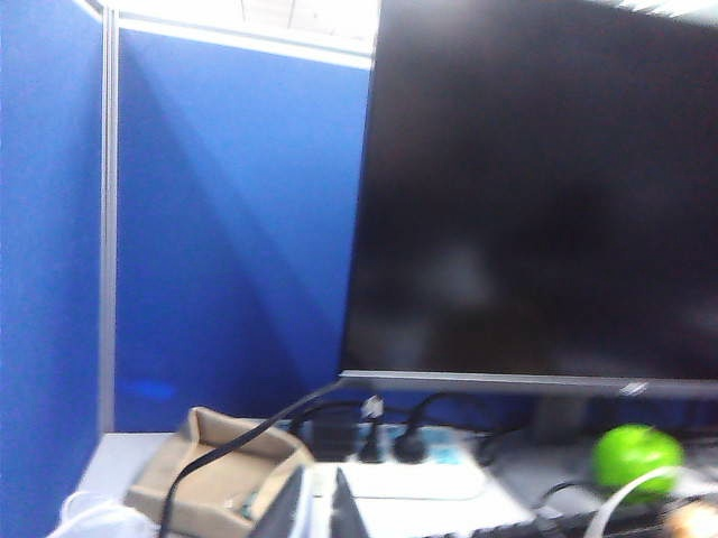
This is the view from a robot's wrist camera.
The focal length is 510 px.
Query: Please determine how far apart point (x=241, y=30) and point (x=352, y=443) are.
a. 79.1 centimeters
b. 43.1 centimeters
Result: b.
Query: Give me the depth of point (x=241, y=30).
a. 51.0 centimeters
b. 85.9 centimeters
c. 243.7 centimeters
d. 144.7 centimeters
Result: a.
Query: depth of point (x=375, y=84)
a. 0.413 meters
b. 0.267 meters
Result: a.
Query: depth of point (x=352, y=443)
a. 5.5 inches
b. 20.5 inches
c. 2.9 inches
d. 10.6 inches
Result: b.
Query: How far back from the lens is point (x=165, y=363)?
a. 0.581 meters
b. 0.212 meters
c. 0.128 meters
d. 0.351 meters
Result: a.
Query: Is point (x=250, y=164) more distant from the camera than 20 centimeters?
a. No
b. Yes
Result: b.
